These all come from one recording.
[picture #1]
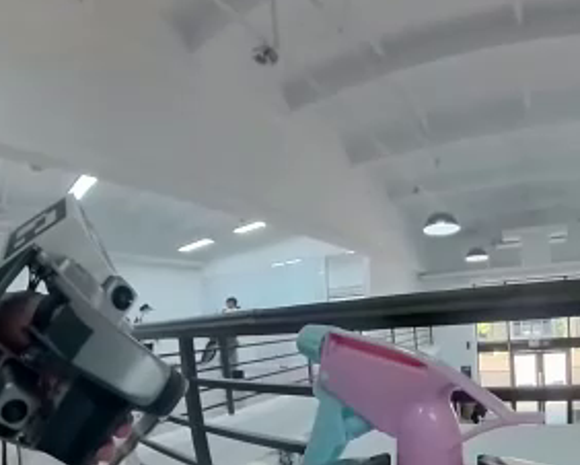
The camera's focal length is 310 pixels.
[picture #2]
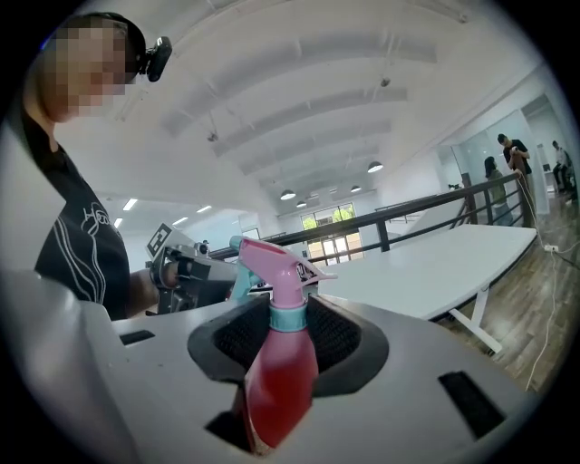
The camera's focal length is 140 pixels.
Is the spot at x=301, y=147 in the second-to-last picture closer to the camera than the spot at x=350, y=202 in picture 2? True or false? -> true
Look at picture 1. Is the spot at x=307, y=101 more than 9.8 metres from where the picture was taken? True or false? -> false
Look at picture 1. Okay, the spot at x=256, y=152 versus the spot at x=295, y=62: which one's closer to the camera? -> the spot at x=295, y=62
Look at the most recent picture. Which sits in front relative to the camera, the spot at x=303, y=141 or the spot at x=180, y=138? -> the spot at x=180, y=138
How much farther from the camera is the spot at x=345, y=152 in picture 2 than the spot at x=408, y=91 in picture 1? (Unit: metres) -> 1.27 metres
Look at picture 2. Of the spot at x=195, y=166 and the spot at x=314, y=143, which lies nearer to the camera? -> the spot at x=195, y=166
